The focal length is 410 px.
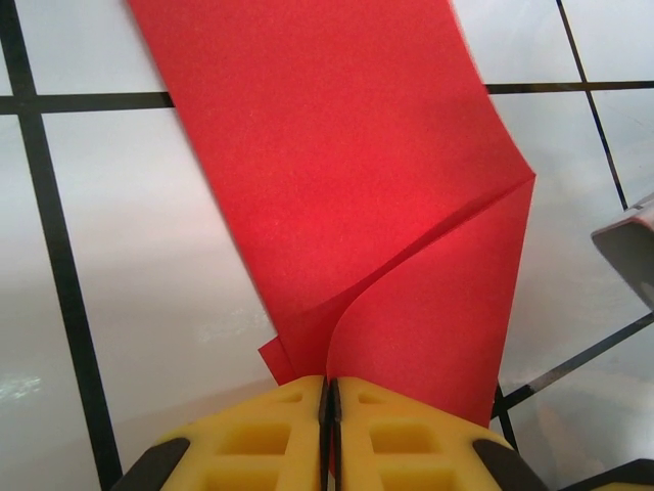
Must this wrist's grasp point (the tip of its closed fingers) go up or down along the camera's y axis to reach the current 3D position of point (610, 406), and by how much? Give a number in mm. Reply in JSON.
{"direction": "down", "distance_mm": 22}

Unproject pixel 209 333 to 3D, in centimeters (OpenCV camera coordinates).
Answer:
(-2.5, 1.9, 8.8)

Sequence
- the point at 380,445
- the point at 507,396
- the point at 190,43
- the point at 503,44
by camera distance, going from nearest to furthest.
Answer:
the point at 380,445 < the point at 190,43 < the point at 507,396 < the point at 503,44

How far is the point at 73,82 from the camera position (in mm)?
85

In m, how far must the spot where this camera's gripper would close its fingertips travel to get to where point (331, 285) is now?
0.026

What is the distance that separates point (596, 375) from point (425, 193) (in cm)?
9.3

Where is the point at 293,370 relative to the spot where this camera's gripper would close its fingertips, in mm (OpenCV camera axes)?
(-9, -5, 1)

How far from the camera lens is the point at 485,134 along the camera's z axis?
0.137 m

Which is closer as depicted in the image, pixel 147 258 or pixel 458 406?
pixel 147 258

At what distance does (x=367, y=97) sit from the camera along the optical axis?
0.384ft

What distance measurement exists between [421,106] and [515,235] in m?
0.053

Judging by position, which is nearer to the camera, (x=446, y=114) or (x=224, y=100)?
(x=224, y=100)

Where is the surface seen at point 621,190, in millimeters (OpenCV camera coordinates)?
(126, -24, 170)

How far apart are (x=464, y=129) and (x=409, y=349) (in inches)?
2.93

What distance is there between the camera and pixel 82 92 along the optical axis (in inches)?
3.37

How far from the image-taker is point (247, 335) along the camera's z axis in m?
0.092

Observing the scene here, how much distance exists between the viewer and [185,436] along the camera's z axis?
0.216 ft

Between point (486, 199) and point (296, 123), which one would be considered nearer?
point (296, 123)

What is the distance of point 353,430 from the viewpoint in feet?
0.219

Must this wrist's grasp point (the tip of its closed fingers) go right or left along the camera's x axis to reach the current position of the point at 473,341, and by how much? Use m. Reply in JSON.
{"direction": "right", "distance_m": 0.042}

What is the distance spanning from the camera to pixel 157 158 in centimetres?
9.0

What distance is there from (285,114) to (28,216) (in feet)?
0.202

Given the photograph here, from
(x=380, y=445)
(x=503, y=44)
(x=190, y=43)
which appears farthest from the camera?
(x=503, y=44)

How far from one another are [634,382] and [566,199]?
0.239ft

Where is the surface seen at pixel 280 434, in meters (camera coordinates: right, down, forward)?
(-0.008, 0.033, 0.071)

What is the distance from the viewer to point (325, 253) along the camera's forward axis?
10.3 cm
